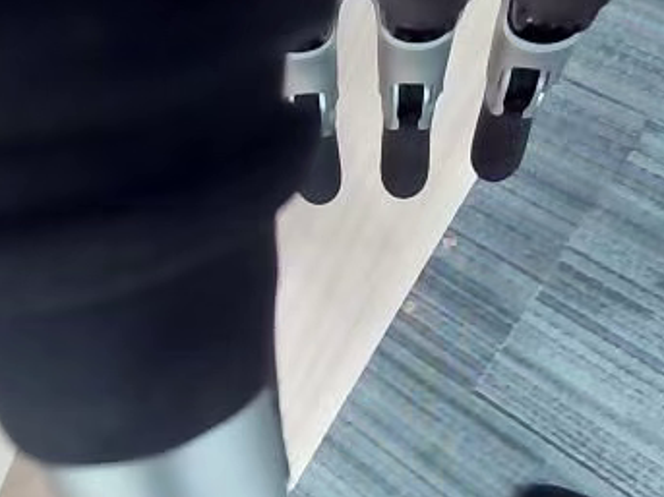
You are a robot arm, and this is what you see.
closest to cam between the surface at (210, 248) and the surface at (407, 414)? surface at (210, 248)
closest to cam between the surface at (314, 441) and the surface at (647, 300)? surface at (647, 300)
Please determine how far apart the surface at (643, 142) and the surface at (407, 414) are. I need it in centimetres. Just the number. 37.0
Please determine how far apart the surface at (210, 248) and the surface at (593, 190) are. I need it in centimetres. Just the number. 60.9
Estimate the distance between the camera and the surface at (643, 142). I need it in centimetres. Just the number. 57.8
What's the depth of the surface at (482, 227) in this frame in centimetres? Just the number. 63.7
